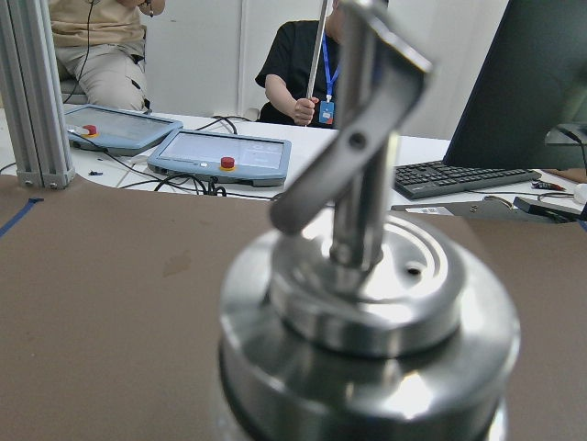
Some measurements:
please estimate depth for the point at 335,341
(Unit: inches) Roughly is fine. It's roughly 5 in from the lens.
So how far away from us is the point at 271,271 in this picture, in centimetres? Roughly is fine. About 14 cm from the camera.
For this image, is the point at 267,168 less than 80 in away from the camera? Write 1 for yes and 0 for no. 1
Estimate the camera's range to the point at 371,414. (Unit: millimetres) 115 mm, roughly.
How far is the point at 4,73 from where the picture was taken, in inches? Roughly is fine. I'd estimate 20 in.
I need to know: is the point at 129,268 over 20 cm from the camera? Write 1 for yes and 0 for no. 1
